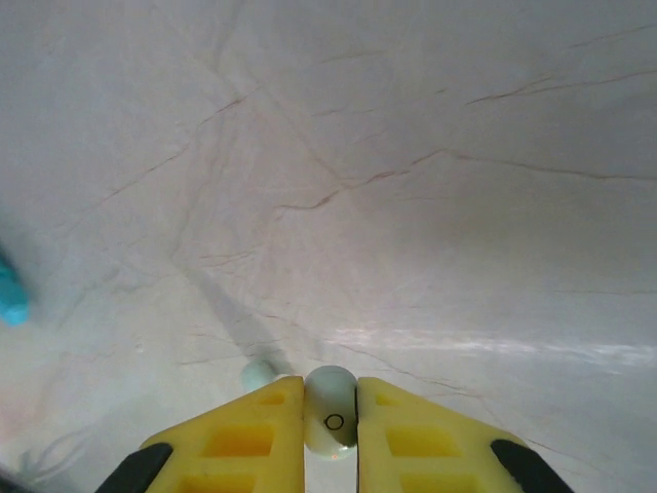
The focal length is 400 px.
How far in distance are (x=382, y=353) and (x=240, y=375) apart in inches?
3.17

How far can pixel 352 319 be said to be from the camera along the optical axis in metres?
0.16

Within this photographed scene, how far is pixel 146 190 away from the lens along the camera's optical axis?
20.0 cm

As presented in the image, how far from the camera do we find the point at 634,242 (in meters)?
0.11

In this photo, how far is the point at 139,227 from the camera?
210mm

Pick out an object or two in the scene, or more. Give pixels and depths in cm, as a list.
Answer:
- mint earbud (332, 417): 8.5 cm

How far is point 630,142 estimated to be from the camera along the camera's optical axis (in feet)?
0.34

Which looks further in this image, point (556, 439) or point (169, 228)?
point (169, 228)

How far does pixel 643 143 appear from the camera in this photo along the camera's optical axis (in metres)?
0.10

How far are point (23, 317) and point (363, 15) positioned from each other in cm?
29.3

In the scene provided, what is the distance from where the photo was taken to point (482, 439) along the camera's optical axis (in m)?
0.06

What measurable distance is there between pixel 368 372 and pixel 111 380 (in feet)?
0.64

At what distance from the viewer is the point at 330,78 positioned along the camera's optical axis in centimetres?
13.9

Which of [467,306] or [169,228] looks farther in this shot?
[169,228]

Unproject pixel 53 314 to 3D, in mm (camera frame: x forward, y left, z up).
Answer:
(282, 190, -47)

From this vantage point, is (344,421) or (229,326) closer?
(344,421)

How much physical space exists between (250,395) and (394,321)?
3.21 inches

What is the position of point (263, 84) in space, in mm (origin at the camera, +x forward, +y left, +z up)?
(152, 23, 62)
